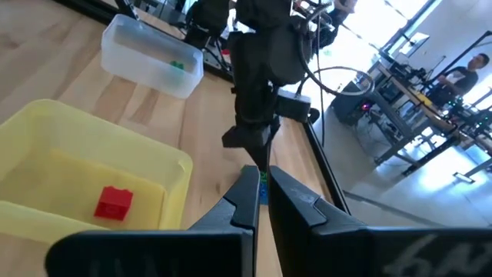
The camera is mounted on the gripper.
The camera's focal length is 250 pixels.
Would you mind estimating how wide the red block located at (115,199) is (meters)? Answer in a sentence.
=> Measured across, the red block located at (115,199) comes to 0.031 m.
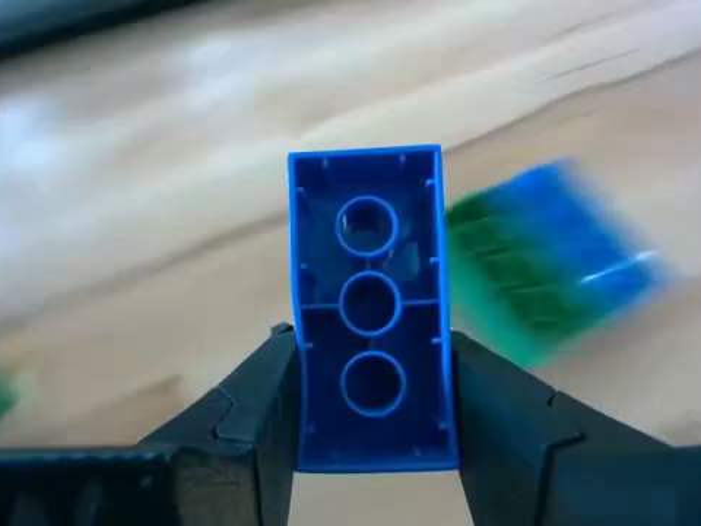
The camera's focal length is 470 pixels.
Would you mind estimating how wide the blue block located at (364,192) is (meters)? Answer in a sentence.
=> Measured across, the blue block located at (364,192) comes to 0.029 m.
